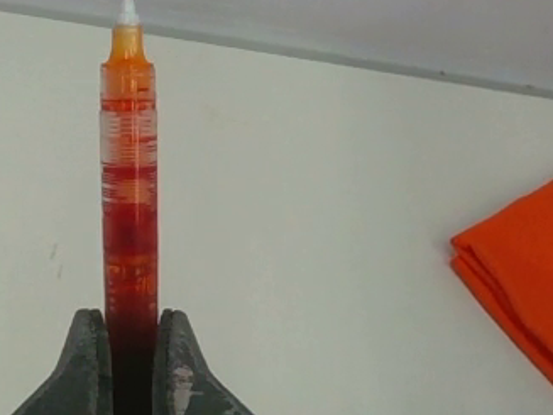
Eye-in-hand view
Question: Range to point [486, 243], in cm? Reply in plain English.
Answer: In camera coordinates, point [486, 243] has a depth of 56.6 cm.

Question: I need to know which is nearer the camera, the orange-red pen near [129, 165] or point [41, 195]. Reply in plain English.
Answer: Checking the orange-red pen near [129, 165] against point [41, 195], the one with less depth is the orange-red pen near [129, 165].

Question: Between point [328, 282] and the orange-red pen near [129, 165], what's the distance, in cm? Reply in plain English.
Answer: The orange-red pen near [129, 165] lies at a distance from point [328, 282] of about 41.5 cm.

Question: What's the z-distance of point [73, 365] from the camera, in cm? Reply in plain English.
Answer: Relative to the camera, point [73, 365] sits at a depth of 10.8 cm.

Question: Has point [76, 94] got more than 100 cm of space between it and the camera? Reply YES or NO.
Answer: NO.

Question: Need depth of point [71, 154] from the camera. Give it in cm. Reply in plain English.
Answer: Point [71, 154] sits 52.5 cm from the camera.

